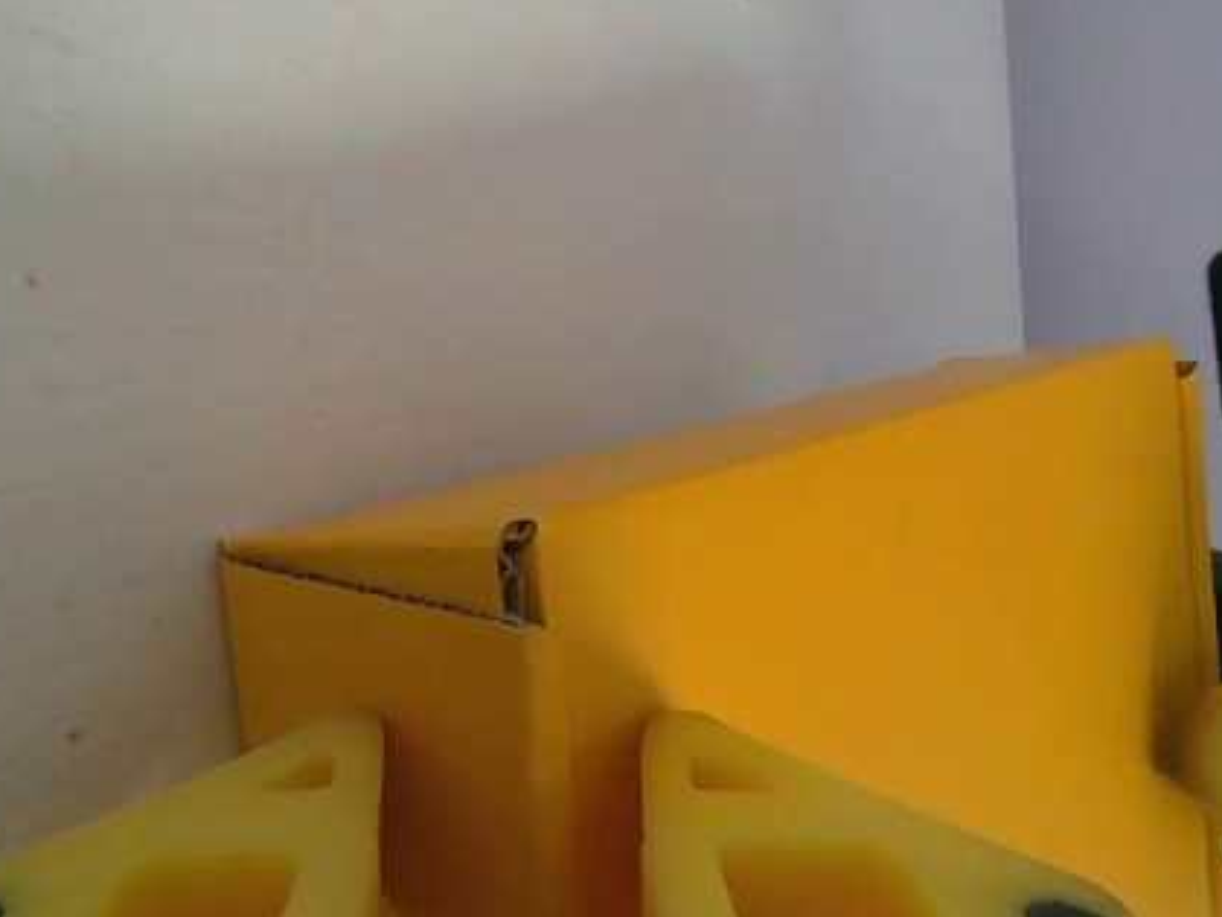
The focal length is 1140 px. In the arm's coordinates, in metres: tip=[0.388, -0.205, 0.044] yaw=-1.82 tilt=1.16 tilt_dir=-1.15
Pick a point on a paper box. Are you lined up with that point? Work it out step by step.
Paper box: pixel (926, 580)
Spot straight below the gripper: (242, 753)
Offset right in the image ≈ 0.049 m
Offset up in the image ≈ 0.015 m
Image right, in the arm's axes = (cos(yaw), sin(yaw)) = (cos(-1.82), sin(-1.82)) = (-0.247, -0.969)
Image up, in the arm's axes = (-sin(yaw), cos(yaw)) = (0.969, -0.247)
Move = offset right * image right + offset up * image up = 0.049 * (-0.247, -0.969) + 0.015 * (0.969, -0.247) = (0.002, -0.051) m
Target = tip + move = (0.388, -0.205) + (0.002, -0.051) = (0.390, -0.256) m
Distance to move = sqrt(0.002^2 + (-0.051)^2) = 0.051 m
Lined up (within 0.02 m)? 0.051 >= 0.02, so no
